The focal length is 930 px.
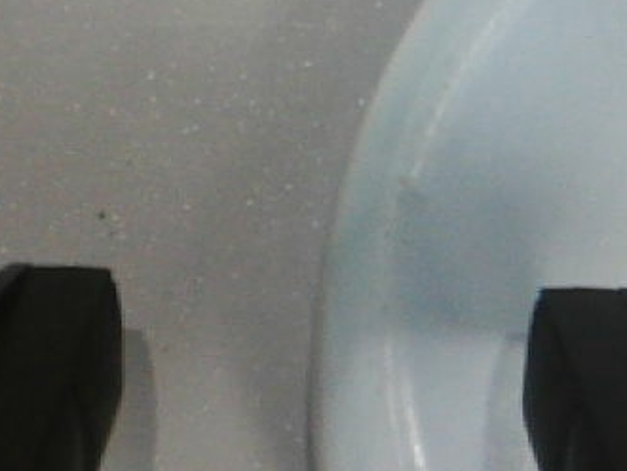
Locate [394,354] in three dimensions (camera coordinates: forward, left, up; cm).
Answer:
(14.6, -1.2, -1.8)

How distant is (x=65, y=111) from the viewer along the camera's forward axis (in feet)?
0.450

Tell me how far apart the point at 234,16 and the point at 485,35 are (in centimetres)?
3.8

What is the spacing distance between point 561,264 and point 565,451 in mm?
51

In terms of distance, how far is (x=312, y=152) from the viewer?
14.0cm

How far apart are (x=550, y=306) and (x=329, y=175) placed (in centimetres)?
4.5

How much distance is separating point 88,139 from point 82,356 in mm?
48

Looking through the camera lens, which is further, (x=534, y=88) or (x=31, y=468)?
(x=534, y=88)

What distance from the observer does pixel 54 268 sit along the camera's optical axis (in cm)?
11.1

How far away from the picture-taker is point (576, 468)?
0.094m

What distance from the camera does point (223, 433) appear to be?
0.146 m

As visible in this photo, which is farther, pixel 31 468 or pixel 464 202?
pixel 464 202

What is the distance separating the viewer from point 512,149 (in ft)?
0.464

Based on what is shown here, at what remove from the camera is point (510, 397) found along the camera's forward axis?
0.484ft

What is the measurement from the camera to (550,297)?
10.9cm

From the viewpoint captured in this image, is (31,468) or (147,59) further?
(147,59)

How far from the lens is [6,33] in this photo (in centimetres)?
13.5

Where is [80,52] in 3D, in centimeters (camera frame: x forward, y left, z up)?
(13.6, 3.4, 2.7)

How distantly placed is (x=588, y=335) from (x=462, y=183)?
4.5 centimetres

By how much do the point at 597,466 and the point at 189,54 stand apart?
8.2cm

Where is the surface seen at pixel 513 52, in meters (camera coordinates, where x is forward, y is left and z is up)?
(0.139, -0.031, 0.028)
